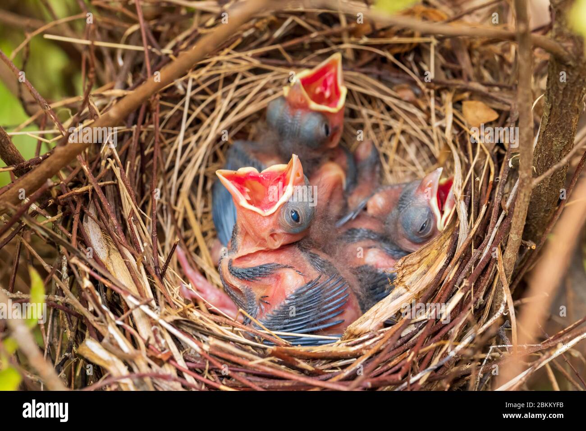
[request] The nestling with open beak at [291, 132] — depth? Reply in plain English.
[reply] The z-distance from the camera to the nestling with open beak at [291, 132] is 0.169 m.
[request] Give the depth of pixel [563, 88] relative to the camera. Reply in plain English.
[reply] The scene depth at pixel [563, 88] is 0.120 m.
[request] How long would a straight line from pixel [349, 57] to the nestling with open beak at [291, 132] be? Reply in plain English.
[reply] The Euclidean distance from pixel [349, 57] to the nestling with open beak at [291, 132] measures 0.029 m.
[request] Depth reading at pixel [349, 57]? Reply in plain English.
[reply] Measured from the camera, pixel [349, 57] is 0.185 m away.
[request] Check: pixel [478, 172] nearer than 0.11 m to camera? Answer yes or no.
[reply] No
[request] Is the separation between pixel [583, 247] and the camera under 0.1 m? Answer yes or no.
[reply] No
